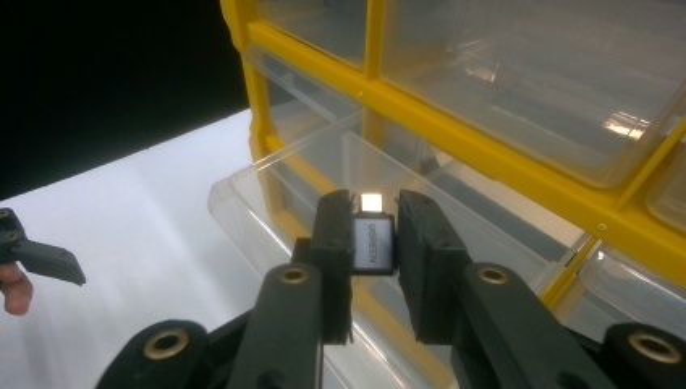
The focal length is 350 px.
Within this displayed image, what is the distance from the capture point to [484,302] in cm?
6.1

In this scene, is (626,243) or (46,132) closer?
(626,243)

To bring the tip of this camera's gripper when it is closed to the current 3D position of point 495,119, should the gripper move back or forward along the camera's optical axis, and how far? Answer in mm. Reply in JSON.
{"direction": "forward", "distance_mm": 31}

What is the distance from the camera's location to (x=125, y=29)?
16.50 inches

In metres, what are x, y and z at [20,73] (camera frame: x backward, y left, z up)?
(-0.381, 0.351, 0.131)

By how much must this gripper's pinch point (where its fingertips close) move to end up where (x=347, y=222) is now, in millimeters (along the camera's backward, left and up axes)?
(29, 8, 0)

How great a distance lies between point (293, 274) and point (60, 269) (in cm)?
22.9

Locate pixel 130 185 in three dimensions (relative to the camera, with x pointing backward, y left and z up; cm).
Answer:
(-44.1, 26.7, 1.1)

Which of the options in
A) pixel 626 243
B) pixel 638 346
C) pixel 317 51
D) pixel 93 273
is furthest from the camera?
pixel 93 273

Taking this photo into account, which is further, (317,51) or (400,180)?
(317,51)

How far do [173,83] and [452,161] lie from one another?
1.462 ft

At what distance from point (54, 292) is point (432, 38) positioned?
0.396m

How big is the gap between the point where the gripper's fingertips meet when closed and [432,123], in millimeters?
68

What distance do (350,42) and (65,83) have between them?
40.0cm

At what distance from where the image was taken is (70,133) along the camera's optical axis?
0.439 metres

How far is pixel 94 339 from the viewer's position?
0.301m

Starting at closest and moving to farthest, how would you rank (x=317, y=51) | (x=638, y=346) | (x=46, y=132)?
(x=638, y=346)
(x=317, y=51)
(x=46, y=132)

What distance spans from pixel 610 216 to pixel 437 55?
0.092 m

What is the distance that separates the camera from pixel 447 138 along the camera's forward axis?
156 millimetres

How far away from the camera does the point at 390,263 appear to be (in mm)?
89

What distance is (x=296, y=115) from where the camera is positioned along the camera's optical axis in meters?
0.272

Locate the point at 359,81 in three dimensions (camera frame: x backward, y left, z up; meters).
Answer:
(-0.185, -0.009, 0.059)

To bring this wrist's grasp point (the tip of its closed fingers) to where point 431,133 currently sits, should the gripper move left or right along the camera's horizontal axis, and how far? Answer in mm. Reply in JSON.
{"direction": "right", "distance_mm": 32}

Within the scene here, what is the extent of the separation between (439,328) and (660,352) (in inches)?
1.40

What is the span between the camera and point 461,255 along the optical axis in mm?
71

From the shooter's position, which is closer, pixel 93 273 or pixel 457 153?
pixel 457 153

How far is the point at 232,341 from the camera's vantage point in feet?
0.209
